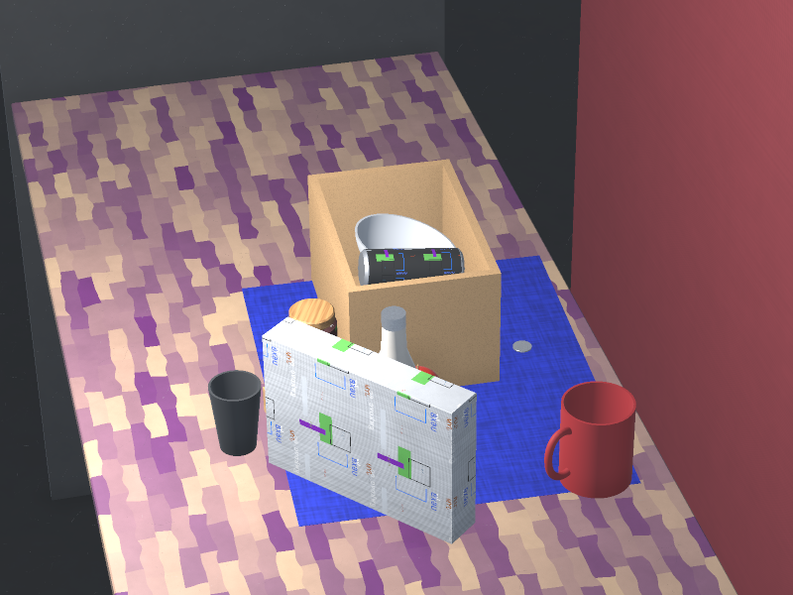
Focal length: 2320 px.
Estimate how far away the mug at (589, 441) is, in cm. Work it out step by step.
Physical size ≈ 14.3 cm
Edge pixels: (586, 496), (593, 382)
Size in the image = √((593 - 586)² + (496 - 382)²) = 114 px
Distance = focal length × physical size / size in the image = 2320 × 14.3 / 114 = 291.0 cm
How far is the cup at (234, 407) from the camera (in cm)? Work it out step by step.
Physical size ≈ 10.8 cm
Edge pixels: (234, 370), (234, 455)
Size in the image = 455 - 370 = 85 px
Distance = focal length × physical size / size in the image = 2320 × 10.8 / 85 = 294.8 cm
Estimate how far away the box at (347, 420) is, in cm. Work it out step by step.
Physical size ≈ 28.9 cm
Edge pixels: (265, 387), (475, 473)
Size in the image = √((475 - 265)² + (473 - 387)²) = 227 px
Distance = focal length × physical size / size in the image = 2320 × 28.9 / 227 = 295.4 cm
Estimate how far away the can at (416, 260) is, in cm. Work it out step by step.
Physical size ≈ 13.8 cm
Edge pixels: (358, 267), (461, 255)
Size in the image = √((461 - 358)² + (267 - 255)²) = 104 px
Distance = focal length × physical size / size in the image = 2320 × 13.8 / 104 = 307.8 cm
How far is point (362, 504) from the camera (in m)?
2.857
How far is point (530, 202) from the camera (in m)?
5.015
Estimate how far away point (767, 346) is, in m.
3.238
